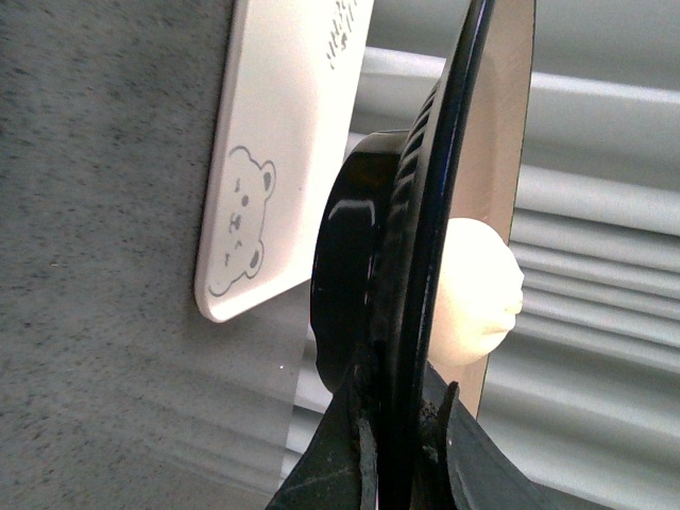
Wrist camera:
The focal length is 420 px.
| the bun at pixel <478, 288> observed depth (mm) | 144 |
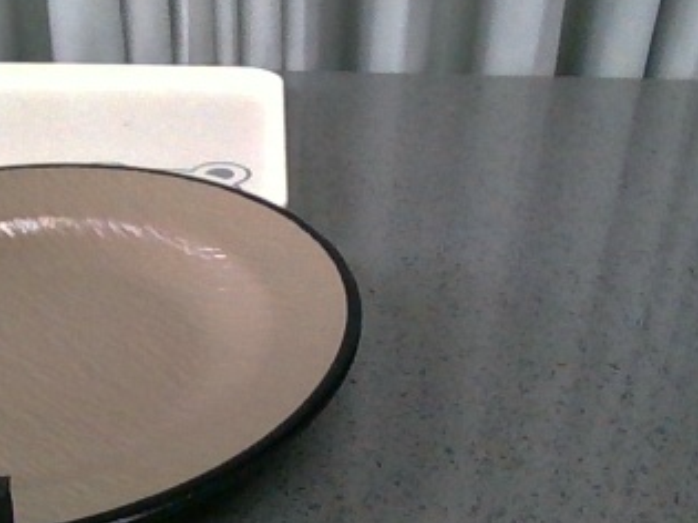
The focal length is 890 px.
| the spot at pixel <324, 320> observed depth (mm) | 289 |
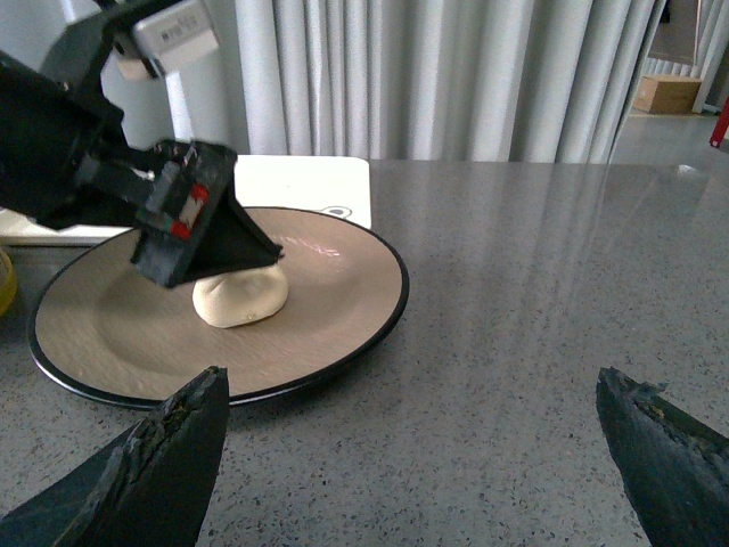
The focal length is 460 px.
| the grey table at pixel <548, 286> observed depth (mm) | 384 |
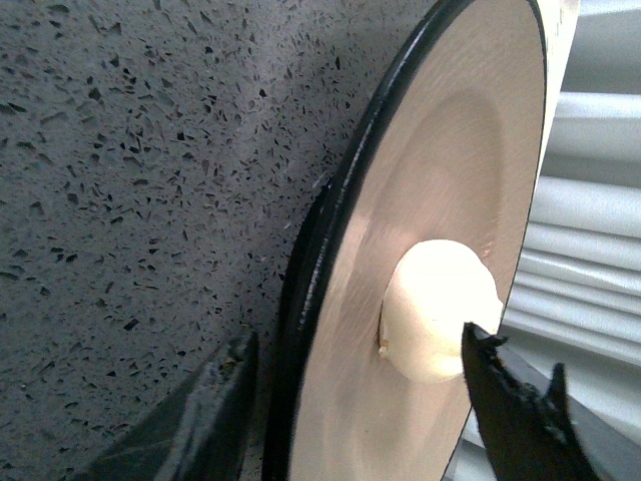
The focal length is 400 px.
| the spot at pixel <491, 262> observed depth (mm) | 231 |
